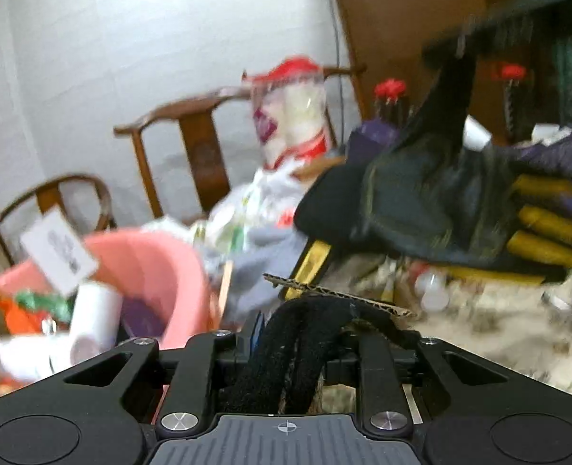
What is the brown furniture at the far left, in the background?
A wooden chair

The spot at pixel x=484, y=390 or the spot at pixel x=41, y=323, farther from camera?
The spot at pixel x=41, y=323, I'd say.

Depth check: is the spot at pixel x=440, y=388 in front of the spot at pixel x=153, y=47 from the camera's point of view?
yes

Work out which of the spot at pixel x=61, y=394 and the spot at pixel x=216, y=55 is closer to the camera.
Looks like the spot at pixel x=61, y=394.

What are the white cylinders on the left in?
The white cylinders are in a pink basin.

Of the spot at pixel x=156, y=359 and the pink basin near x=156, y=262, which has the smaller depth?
The spot at pixel x=156, y=359, it seems.

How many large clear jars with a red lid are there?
There is one large clear jar with a red lid.

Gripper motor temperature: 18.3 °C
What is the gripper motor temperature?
The gripper motor temperature is 18.3 °C.

